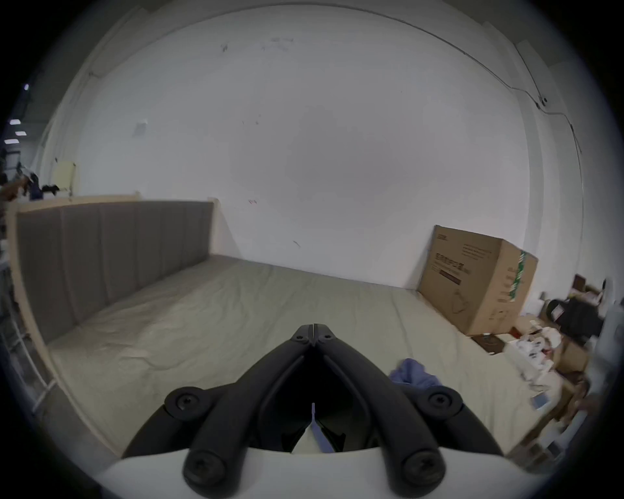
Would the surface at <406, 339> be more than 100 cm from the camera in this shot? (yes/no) No.
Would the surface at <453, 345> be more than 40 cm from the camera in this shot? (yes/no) Yes.
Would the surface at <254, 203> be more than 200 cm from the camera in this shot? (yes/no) No.
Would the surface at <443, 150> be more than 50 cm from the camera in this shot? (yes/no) Yes.
